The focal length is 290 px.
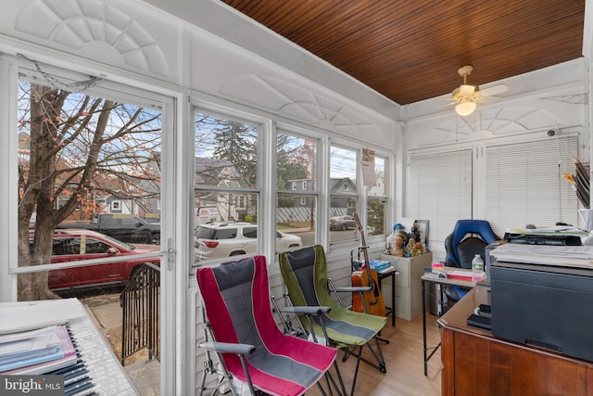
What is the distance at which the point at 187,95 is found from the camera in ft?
6.90

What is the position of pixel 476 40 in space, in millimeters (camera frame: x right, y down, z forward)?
(1711, -1496, 2744)

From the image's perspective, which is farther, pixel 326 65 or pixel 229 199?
pixel 326 65

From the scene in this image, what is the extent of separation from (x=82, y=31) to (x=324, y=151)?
2.33 meters

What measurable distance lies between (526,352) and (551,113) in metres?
3.36

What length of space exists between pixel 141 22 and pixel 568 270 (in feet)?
8.52

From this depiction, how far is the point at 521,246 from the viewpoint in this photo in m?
1.34

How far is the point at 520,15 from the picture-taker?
2398 mm

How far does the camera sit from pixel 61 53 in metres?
1.60

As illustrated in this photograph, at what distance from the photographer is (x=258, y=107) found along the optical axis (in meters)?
2.58

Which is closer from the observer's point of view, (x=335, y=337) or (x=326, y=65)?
(x=335, y=337)

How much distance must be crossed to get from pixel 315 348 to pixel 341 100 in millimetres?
2735

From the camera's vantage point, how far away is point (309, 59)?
3.04 metres

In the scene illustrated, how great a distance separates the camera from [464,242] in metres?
3.66

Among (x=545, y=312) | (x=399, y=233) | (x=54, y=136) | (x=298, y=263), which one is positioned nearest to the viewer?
(x=545, y=312)

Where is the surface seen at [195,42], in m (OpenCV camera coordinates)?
(-0.76, -1.16, 2.16)

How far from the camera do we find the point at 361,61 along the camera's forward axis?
3.21m

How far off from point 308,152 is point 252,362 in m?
2.13

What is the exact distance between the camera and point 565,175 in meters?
2.88

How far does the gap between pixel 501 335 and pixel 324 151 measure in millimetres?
2474

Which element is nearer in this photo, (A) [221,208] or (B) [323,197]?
(A) [221,208]

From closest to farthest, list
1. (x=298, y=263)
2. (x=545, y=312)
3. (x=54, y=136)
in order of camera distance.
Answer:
(x=545, y=312) → (x=54, y=136) → (x=298, y=263)

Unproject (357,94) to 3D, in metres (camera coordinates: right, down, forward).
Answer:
(0.78, -1.33, 3.69)
